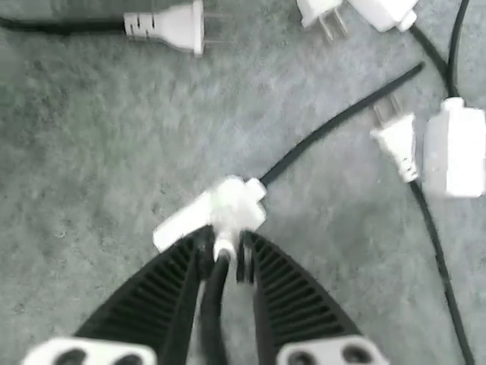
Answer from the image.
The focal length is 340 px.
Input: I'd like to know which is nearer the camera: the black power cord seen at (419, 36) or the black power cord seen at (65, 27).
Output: The black power cord seen at (65, 27)
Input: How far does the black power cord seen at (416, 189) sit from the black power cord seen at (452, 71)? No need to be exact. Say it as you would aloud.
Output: Eight centimetres
